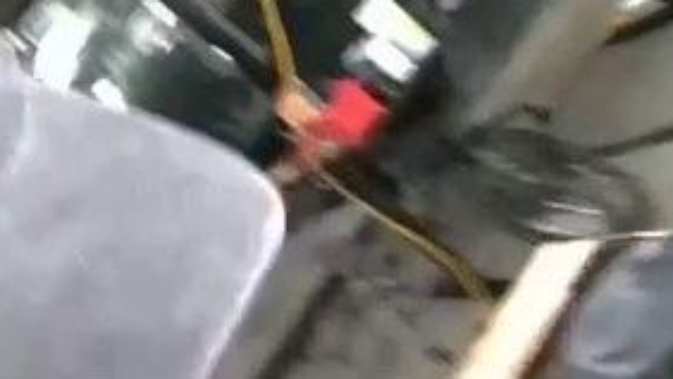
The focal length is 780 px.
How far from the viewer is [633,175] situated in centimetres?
259.7

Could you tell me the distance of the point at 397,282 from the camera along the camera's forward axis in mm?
3471

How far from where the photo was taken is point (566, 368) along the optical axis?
0.634 m

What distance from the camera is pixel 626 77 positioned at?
3.390 m

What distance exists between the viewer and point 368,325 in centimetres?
346.3

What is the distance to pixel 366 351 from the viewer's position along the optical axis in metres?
3.298

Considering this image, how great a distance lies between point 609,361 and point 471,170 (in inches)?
84.00

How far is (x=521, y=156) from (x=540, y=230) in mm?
336

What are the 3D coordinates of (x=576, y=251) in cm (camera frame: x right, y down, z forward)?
(24.7, 7.0, 88.0)

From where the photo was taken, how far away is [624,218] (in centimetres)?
239.8

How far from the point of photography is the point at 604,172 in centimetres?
251.9

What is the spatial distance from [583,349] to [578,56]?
3.489m

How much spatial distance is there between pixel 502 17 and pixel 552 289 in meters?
3.427

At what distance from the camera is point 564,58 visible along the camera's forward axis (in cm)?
398.5

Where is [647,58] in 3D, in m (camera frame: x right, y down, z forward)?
(1.174, -0.491, 3.366)

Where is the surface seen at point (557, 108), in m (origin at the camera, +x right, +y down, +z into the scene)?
(0.936, -0.338, 3.706)
